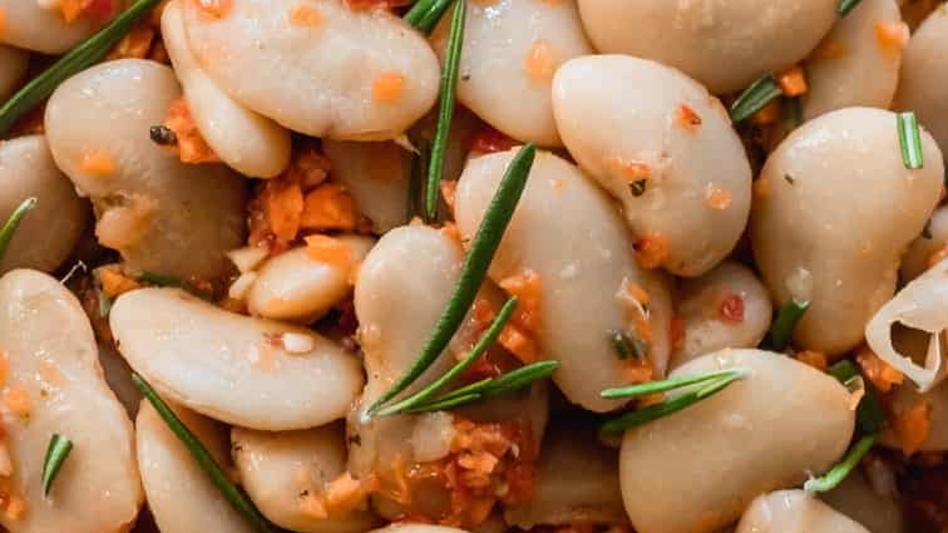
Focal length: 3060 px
Operator: How long is the rosemary sprig near 469,272 in reality?
Robot: Approximately 27 millimeters.
Operator: camera to the rosemary sprig near 469,272 distance pls
Robot: Approximately 261 millimeters.
